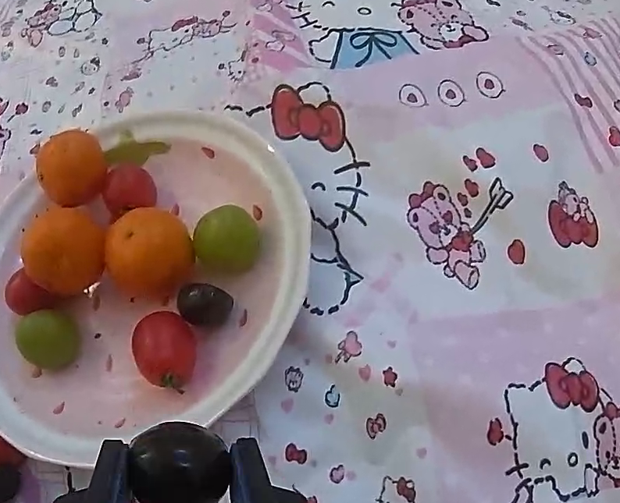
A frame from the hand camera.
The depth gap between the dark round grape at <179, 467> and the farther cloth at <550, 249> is 3.8 in.
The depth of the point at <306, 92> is 9.8 in.
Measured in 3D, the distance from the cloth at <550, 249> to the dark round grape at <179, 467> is 6.9 in.
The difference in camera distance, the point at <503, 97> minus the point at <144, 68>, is -3.0 in.
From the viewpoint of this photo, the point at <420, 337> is 7.4 in away.
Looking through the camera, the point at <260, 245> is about 8.8 in away.
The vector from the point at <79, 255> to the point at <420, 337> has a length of 6.1 in.
